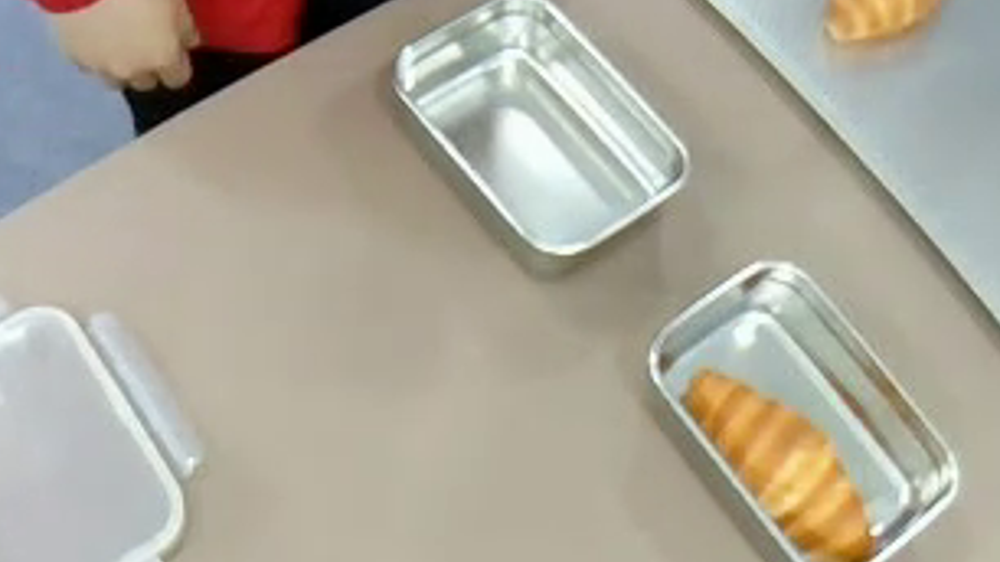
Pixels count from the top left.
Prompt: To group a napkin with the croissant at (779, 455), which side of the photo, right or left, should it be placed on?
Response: right

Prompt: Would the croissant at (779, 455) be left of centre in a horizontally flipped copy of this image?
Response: yes

